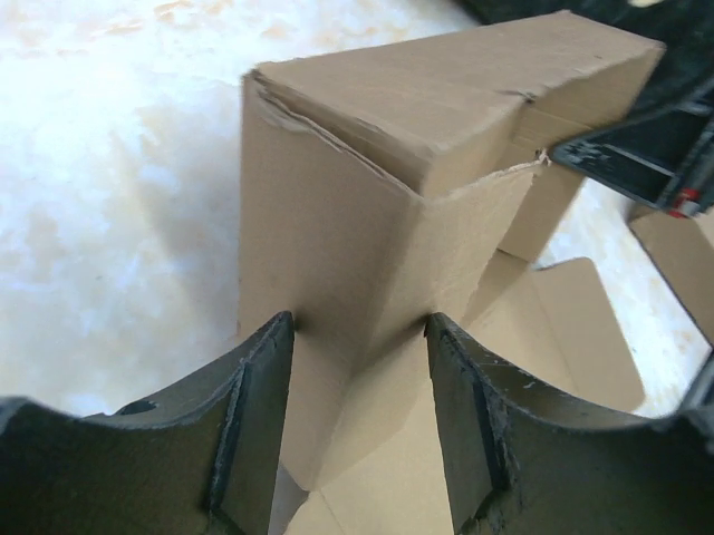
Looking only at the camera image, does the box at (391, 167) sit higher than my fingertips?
yes

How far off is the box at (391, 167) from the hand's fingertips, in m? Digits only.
0.062

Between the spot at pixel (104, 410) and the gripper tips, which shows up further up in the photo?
the gripper tips

